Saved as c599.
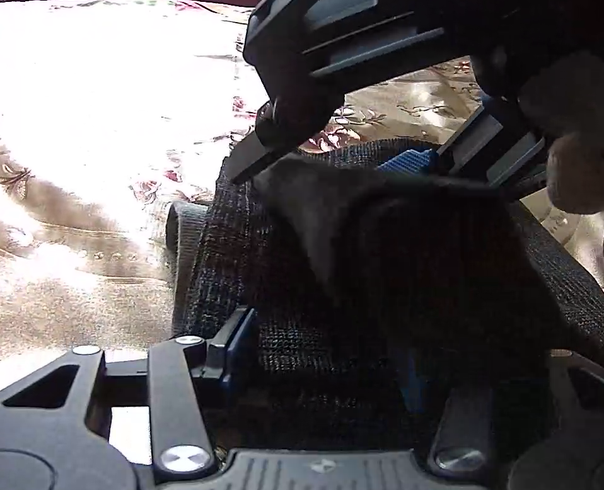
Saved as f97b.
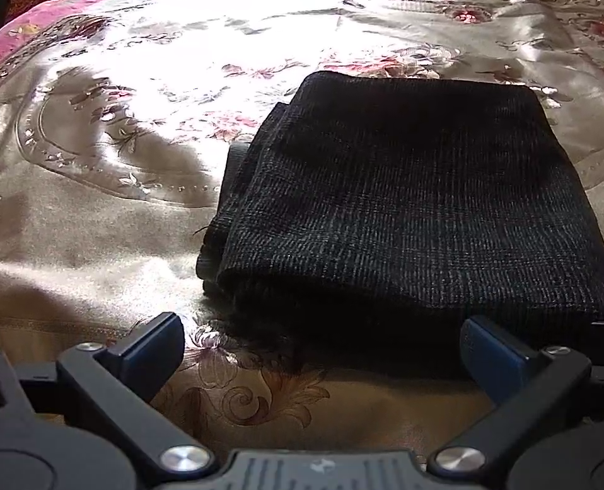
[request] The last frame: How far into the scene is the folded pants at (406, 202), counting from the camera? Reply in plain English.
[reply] The distance from the camera to the folded pants at (406, 202) is 24.7 cm.
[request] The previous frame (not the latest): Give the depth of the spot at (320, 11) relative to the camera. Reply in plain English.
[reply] From the lens, the spot at (320, 11) is about 11.7 cm away.
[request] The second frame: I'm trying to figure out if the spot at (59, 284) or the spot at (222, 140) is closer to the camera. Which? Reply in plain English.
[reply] Between the spot at (59, 284) and the spot at (222, 140), the one closer to the camera is the spot at (59, 284).
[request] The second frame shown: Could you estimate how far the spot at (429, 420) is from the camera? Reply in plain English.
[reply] The z-distance from the camera to the spot at (429, 420) is 17.7 cm.
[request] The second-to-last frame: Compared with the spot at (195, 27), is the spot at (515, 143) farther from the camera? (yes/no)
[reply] no
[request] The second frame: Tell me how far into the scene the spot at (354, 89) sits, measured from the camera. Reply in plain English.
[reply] The camera is separated from the spot at (354, 89) by 29.3 cm.
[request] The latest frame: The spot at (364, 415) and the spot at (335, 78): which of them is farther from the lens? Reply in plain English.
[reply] Between the spot at (364, 415) and the spot at (335, 78), the more distant from the lens is the spot at (335, 78).
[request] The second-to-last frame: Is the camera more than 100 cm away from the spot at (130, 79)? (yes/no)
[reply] no
